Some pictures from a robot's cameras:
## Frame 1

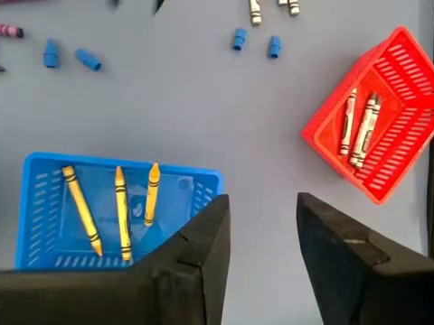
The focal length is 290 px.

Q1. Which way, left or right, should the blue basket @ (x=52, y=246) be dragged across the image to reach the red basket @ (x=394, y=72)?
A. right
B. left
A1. A. right

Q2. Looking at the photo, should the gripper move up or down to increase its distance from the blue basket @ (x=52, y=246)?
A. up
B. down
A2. A. up

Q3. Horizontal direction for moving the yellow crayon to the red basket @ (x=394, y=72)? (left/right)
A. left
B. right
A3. B. right

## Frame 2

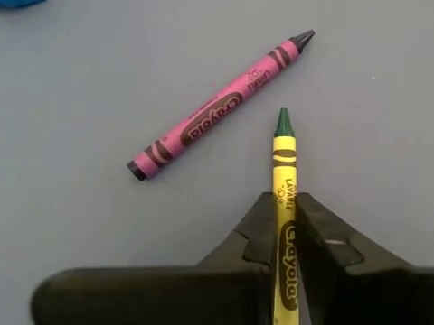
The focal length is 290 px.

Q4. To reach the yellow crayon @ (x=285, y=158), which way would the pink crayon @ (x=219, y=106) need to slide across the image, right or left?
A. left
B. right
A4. B. right

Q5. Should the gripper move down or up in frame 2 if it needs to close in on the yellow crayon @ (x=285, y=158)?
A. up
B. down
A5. A. up

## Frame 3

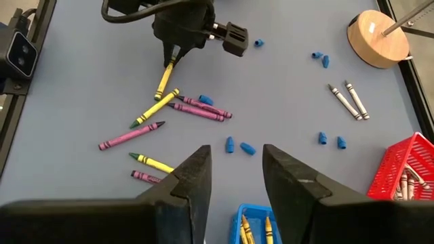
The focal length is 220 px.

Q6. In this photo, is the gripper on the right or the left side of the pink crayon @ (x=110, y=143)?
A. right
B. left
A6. A. right

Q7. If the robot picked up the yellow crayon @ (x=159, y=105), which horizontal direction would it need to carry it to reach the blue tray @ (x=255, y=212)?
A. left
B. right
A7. B. right

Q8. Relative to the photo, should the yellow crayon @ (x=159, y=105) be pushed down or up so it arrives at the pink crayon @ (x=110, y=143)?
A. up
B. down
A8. B. down

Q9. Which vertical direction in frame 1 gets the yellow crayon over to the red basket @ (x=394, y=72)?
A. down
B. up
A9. B. up

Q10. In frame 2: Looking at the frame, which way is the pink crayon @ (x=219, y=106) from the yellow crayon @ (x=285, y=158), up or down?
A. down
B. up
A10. B. up

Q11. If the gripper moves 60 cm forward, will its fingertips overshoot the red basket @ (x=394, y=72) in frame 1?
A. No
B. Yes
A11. B. Yes

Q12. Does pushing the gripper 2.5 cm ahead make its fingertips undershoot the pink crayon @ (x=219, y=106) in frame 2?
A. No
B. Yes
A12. A. No

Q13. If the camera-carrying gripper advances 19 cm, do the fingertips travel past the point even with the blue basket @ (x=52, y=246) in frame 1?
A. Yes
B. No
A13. A. Yes

